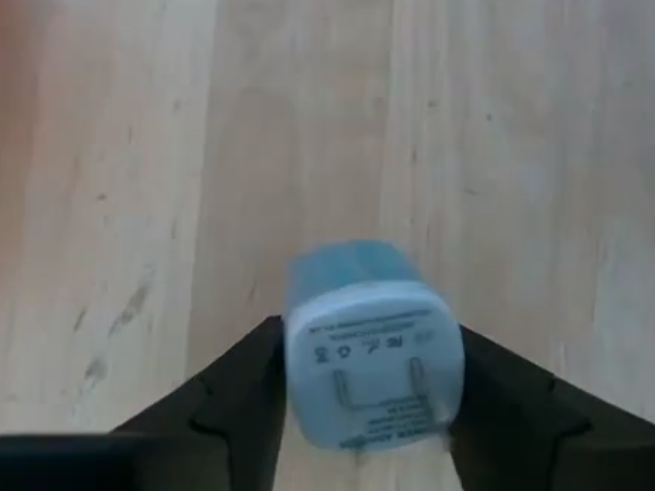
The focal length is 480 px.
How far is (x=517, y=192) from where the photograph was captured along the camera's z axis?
0.406ft

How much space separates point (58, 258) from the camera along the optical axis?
0.120 meters

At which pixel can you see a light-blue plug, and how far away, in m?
(373,345), 0.078 m

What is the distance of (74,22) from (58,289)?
71 millimetres

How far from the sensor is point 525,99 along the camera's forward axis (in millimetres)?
125

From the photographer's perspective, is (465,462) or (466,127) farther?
(466,127)

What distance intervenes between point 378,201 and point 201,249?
47 millimetres

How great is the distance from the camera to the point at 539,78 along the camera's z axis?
4.96 inches

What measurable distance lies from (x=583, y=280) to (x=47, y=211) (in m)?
0.138

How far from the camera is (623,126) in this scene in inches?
4.94

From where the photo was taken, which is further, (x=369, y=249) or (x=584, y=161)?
(x=584, y=161)

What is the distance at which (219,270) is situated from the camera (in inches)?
4.76

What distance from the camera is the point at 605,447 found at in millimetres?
53

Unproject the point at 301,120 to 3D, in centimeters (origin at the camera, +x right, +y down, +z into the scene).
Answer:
(-0.7, -3.2, 12.4)

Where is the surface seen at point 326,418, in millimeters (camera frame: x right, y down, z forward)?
(0, 29, 81)

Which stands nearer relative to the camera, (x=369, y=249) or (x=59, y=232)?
(x=369, y=249)

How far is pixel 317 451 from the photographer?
0.118m

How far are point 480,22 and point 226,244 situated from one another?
0.289ft
